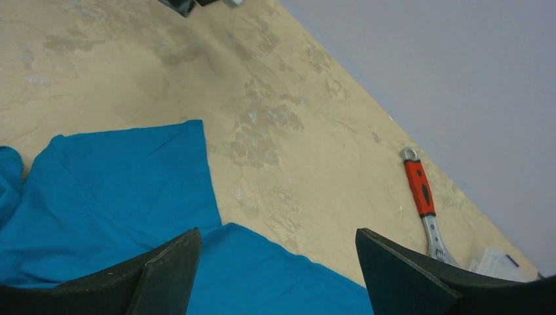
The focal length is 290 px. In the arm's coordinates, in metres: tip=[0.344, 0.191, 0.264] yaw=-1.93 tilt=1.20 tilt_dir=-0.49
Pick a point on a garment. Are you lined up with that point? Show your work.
Garment: at (115, 193)
Going straight down, the gripper lands at: (214, 271)
Error right in the picture ≈ -0.132 m
Error up in the picture ≈ 0.087 m
Picture right, in the arm's axes = (cos(yaw), sin(yaw)) = (cos(-1.93), sin(-1.93)) = (-0.352, -0.936)
Picture up, in the arm's axes = (-sin(yaw), cos(yaw)) = (0.936, -0.352)
Move = error right · picture right + error up · picture up = -0.132 · (-0.352, -0.936) + 0.087 · (0.936, -0.352) = (0.128, 0.093) m
Goal = tip + move = (0.344, 0.191) + (0.128, 0.093) = (0.472, 0.284) m
Length of the move = √(0.128² + 0.093²) = 0.158 m
Lined up (within 0.02 m)? 0.158 ≥ 0.02, so no
